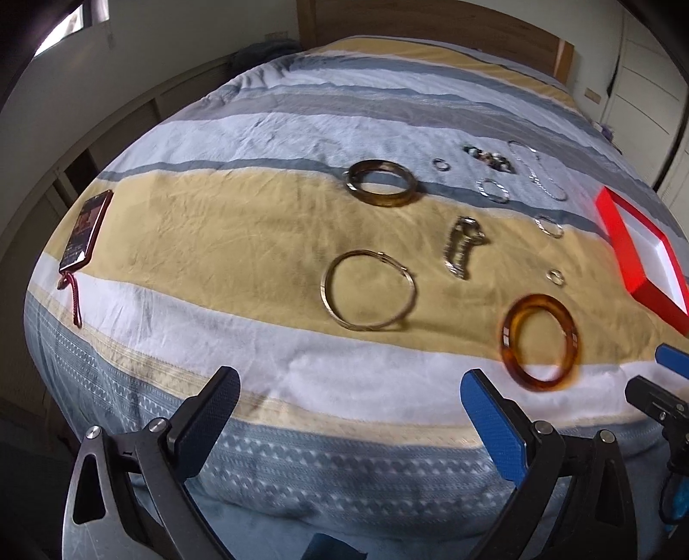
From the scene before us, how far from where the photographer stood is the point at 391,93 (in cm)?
47.7

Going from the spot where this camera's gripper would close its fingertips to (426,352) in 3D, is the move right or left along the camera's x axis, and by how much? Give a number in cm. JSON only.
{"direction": "right", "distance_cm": 5.1}

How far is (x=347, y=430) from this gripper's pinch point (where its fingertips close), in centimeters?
4.4

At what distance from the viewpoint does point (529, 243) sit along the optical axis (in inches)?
8.71

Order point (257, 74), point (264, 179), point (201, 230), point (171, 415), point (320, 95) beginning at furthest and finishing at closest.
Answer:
point (257, 74) > point (320, 95) > point (264, 179) > point (201, 230) > point (171, 415)

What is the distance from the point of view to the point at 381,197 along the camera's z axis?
0.241 meters

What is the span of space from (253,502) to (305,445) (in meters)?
0.051

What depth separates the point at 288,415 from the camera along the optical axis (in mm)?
142

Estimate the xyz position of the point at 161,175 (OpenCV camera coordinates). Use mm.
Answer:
(-262, -164, 273)

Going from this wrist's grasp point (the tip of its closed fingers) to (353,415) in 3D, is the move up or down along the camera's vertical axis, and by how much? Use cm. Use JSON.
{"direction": "down", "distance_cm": 3.8}

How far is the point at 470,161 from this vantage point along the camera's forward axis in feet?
0.962

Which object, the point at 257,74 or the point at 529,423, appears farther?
the point at 257,74

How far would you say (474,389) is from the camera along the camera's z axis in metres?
0.093

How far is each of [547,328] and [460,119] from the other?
419mm

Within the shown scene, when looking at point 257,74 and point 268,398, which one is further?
point 257,74

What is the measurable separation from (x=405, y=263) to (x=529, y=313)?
0.361 ft

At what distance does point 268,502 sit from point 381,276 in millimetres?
172

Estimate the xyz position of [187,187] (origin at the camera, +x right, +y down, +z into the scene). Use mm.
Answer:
(-194, -126, 255)

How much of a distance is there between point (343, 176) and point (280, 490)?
0.278 metres

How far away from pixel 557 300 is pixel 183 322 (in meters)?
0.294

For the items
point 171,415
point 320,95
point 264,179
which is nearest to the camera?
point 171,415

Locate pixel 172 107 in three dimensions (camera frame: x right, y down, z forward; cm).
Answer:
(-94.2, -98.5, 90.4)

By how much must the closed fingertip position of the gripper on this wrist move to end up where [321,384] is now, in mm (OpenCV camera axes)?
(-17, 21, 26)

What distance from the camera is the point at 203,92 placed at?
105.7 centimetres

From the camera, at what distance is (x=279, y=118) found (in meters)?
0.367

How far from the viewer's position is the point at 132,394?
0.137 m

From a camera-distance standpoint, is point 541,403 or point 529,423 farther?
point 541,403
